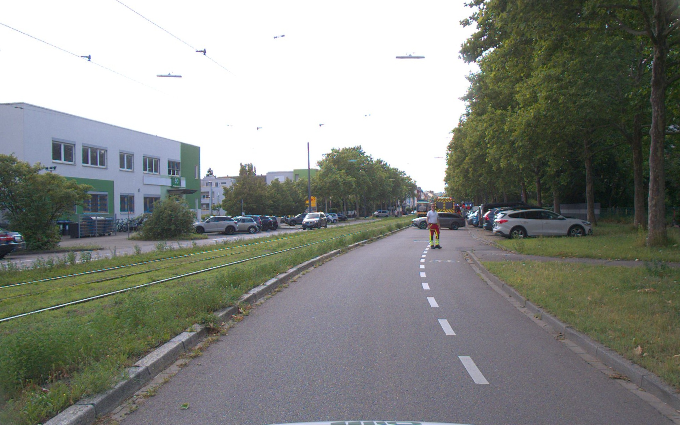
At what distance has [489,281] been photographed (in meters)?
12.2

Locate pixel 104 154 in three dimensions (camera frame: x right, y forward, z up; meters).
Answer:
(-21.41, 50.75, 4.61)

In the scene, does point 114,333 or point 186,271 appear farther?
point 186,271

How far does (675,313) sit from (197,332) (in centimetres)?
601

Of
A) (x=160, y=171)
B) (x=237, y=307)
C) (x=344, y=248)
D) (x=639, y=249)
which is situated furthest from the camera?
(x=160, y=171)

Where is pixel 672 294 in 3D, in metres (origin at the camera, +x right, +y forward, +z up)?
(4.96, 8.69, -1.24)

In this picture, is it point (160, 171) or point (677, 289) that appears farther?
point (160, 171)

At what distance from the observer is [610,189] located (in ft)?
176

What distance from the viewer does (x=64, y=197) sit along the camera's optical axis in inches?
1130

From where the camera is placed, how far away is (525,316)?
8105 mm

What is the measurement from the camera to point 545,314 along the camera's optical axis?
8.04m

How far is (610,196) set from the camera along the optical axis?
5337 centimetres

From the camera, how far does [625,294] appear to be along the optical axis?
8859 millimetres

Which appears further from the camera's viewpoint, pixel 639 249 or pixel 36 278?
pixel 639 249

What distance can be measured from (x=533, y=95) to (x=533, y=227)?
6855 millimetres

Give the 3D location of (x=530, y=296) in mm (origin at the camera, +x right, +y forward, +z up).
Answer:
(2947, 9098, -1328)

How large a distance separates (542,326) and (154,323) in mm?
4881

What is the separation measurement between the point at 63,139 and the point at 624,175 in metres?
47.5

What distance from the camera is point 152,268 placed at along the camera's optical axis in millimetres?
16588

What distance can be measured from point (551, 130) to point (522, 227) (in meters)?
6.33

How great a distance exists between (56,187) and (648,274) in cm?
2679

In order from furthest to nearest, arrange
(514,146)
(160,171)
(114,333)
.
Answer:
(160,171) → (514,146) → (114,333)

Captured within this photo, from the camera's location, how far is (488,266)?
13751mm
